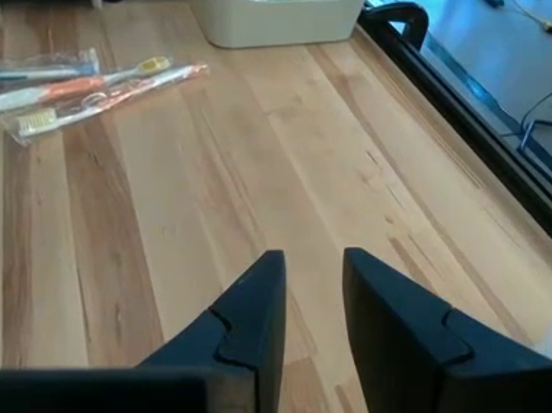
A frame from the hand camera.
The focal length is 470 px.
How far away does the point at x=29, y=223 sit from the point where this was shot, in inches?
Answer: 12.8
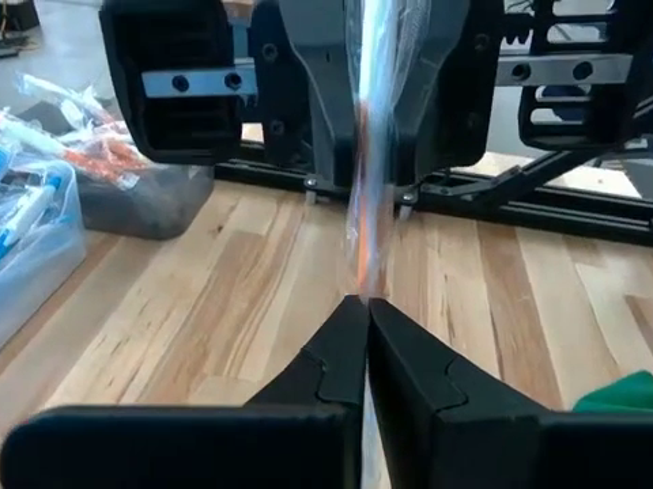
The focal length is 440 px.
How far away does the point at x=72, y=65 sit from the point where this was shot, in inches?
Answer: 126.3
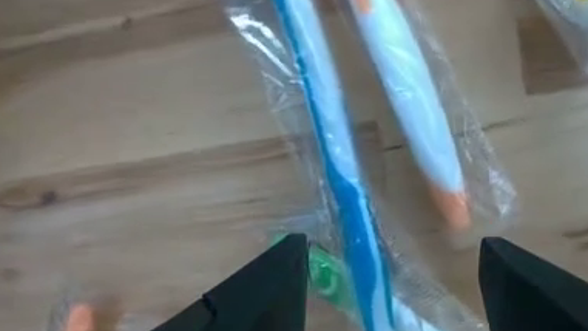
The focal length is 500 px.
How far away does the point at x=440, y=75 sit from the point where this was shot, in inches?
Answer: 5.2
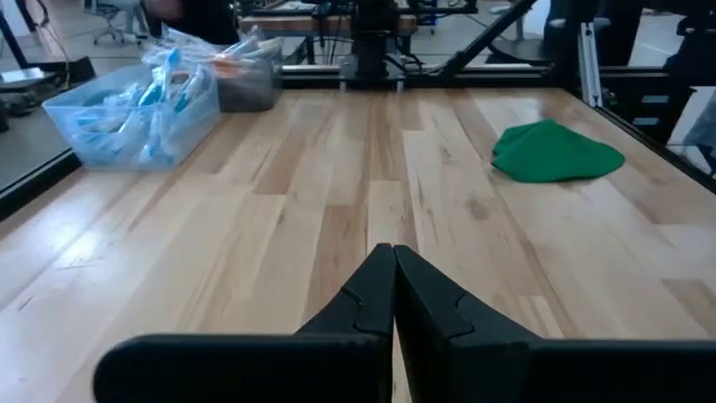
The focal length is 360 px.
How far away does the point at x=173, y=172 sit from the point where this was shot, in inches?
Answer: 17.1
